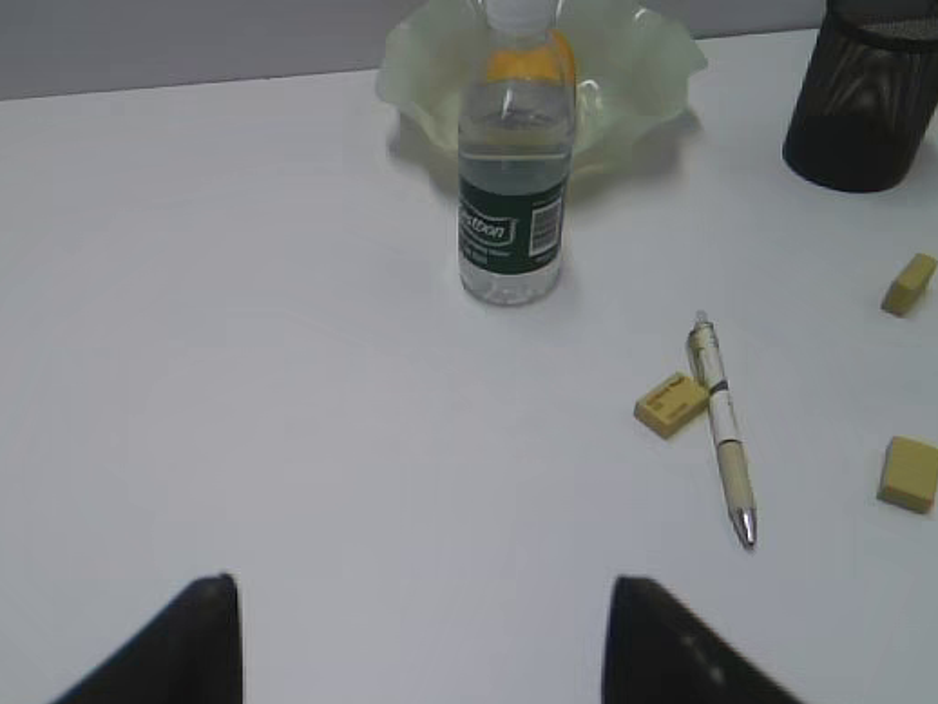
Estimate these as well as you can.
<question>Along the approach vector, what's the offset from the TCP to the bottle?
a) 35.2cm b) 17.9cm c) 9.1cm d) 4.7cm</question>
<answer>a)</answer>
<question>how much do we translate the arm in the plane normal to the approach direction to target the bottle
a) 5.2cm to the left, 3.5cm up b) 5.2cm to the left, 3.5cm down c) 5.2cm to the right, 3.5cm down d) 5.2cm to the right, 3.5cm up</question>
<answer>d)</answer>
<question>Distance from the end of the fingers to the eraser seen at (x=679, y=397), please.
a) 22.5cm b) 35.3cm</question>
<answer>b)</answer>
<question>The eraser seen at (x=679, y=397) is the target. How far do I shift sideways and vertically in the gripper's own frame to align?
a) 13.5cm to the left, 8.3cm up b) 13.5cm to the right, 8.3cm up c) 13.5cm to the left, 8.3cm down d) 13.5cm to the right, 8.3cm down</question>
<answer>d)</answer>
